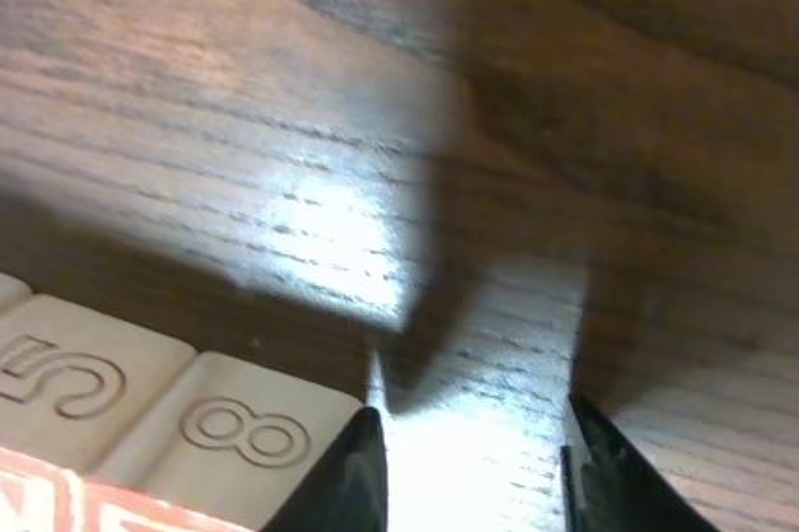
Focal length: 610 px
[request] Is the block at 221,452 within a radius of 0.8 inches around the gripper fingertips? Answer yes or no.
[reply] no
